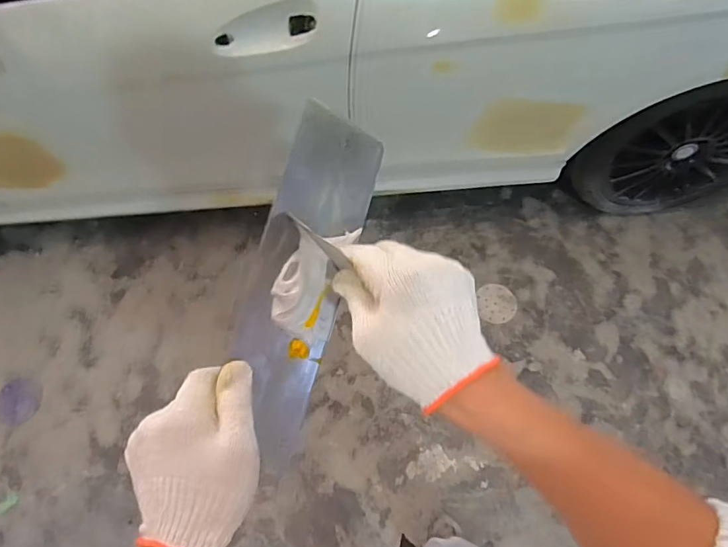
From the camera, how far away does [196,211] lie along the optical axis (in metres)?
1.73

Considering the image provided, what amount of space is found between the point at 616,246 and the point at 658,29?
79.8cm

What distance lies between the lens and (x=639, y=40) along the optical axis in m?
1.10

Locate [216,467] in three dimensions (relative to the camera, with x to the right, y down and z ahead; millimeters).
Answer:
(-99, 130, 322)

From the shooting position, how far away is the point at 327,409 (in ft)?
4.81

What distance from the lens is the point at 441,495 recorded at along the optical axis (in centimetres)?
136.5

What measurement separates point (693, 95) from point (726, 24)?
206 millimetres

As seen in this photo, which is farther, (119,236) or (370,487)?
(119,236)

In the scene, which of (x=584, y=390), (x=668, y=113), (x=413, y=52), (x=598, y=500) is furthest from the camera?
(x=584, y=390)

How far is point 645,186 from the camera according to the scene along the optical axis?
1.60 m

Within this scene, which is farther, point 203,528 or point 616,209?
point 616,209

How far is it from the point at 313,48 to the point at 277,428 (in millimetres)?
892

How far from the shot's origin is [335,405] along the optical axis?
1.47m

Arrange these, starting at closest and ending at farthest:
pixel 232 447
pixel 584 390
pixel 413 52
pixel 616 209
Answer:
pixel 232 447
pixel 413 52
pixel 584 390
pixel 616 209

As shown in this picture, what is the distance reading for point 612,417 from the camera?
1418 mm

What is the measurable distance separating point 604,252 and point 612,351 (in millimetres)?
366

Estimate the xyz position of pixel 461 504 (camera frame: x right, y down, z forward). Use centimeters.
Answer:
(28.1, 66.6, 137.0)

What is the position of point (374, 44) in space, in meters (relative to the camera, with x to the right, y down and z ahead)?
(0.024, -0.502, 1.055)

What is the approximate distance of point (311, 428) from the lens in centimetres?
144.0

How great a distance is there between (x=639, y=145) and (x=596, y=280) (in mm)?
463

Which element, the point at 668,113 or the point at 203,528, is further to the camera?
the point at 668,113

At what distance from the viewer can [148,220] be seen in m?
1.74

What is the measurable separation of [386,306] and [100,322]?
153.8 cm
